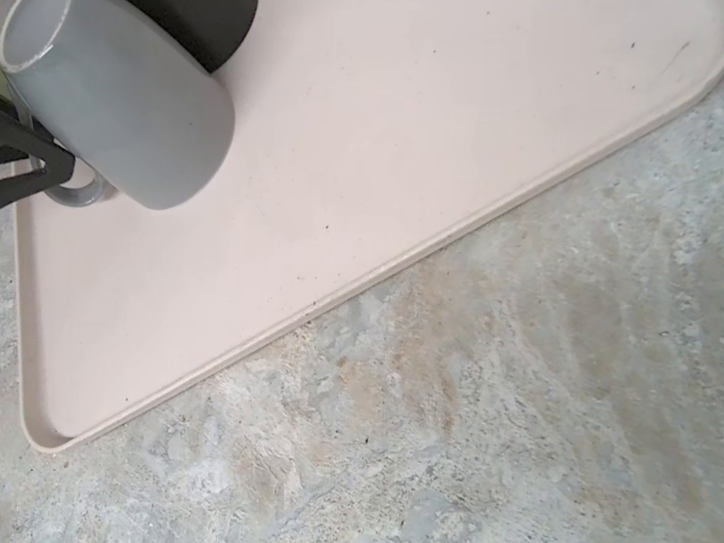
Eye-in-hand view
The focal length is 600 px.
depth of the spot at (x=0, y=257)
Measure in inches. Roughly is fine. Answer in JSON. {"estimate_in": 16}
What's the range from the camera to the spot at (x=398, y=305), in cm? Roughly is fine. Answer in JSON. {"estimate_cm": 26}
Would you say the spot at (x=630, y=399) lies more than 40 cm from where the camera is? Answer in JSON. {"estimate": false}
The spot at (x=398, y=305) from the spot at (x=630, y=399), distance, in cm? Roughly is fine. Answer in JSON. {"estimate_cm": 10}
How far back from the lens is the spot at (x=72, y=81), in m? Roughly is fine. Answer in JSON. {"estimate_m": 0.28}
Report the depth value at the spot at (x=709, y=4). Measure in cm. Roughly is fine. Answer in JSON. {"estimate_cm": 25}
